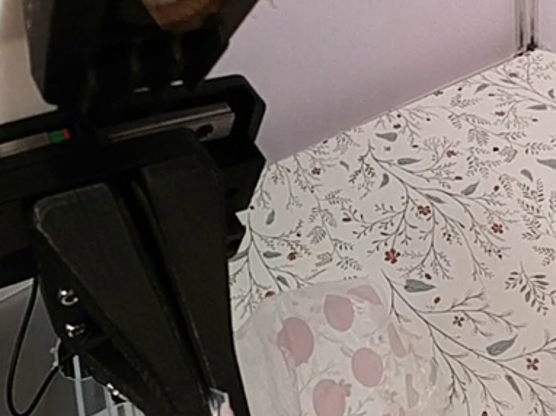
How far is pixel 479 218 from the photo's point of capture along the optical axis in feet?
1.78

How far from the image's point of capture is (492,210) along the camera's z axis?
0.54 metres

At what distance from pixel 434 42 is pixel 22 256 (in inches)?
29.58

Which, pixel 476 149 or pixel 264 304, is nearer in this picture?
pixel 264 304

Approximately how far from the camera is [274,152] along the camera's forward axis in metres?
0.76

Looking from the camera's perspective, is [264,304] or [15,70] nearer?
[15,70]

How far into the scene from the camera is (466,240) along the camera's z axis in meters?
0.53

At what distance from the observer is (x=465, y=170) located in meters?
0.60

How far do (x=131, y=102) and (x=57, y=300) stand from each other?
0.184 feet

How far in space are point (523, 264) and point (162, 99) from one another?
469 mm

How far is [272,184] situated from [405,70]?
29.5 centimetres

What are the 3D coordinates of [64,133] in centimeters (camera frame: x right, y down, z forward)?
(-5.2, -1.9, 11.4)

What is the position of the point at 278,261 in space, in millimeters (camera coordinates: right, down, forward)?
(1, 62, 576)

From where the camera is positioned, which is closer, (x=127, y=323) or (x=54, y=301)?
(x=127, y=323)

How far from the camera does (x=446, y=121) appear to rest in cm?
67.3

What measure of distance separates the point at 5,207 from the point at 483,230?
522mm

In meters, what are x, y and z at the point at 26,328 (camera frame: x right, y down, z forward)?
(-0.341, 0.162, 0.602)

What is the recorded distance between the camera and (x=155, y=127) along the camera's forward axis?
0.13m

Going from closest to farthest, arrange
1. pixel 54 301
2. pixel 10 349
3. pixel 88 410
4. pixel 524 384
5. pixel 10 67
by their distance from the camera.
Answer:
pixel 10 67 → pixel 54 301 → pixel 524 384 → pixel 88 410 → pixel 10 349

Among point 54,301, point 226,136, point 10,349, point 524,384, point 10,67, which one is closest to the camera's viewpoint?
point 10,67

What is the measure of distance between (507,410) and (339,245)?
10.44 inches

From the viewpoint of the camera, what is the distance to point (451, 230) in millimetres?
541

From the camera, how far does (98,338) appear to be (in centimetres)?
13.1
